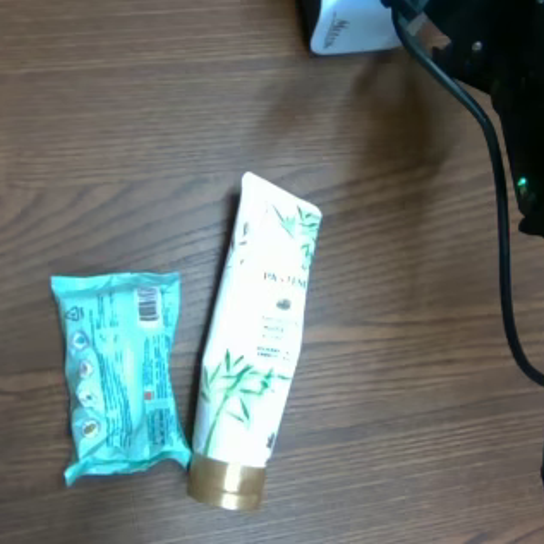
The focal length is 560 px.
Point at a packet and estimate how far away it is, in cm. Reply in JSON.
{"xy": [120, 306], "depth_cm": 36.8}
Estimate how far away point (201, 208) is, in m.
0.408
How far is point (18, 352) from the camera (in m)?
0.368
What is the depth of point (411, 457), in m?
0.401
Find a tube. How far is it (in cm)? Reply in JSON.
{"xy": [253, 340], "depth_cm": 36.2}
